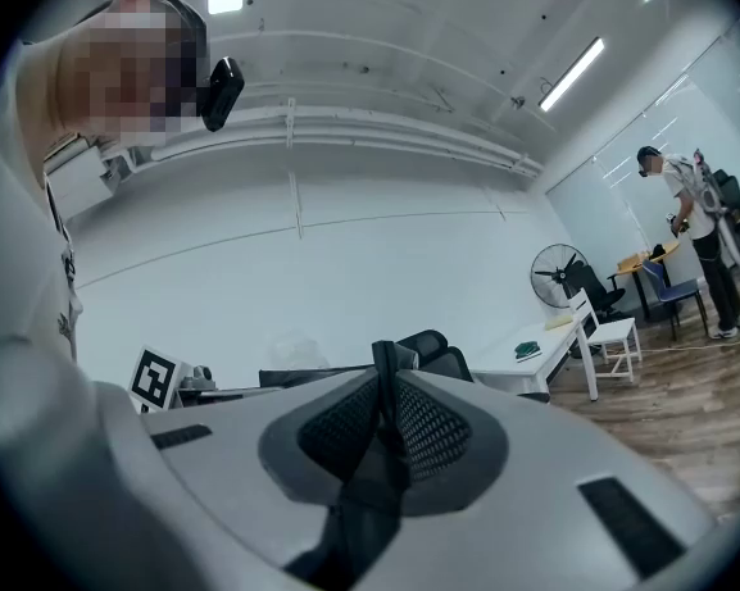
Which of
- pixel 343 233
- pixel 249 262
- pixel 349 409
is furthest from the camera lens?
pixel 343 233

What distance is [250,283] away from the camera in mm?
1234

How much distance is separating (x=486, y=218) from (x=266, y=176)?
8.180 feet

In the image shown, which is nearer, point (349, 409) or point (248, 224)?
point (349, 409)

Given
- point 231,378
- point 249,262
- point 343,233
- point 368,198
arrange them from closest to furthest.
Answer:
1. point 231,378
2. point 249,262
3. point 343,233
4. point 368,198

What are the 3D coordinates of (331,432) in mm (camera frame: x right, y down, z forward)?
(-18, 62, 78)

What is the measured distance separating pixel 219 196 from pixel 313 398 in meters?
2.007

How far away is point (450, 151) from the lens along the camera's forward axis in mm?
1680

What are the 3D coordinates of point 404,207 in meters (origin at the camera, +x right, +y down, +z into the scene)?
(0.331, -0.864, 1.748)

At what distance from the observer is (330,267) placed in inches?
55.16

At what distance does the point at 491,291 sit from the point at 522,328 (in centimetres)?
49.9

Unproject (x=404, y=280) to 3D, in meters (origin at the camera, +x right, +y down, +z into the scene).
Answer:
(0.274, -0.121, 1.508)

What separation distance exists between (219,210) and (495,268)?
8.778 ft

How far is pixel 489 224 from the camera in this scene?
2008mm

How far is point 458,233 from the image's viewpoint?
1815 mm

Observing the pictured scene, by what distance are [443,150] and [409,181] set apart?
505mm

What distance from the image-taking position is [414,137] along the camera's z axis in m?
1.447

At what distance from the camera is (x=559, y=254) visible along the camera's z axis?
1724 millimetres

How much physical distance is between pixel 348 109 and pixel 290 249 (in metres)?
1.181

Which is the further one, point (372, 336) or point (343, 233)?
point (343, 233)

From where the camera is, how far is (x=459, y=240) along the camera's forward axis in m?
1.790

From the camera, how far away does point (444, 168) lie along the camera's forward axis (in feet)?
7.080
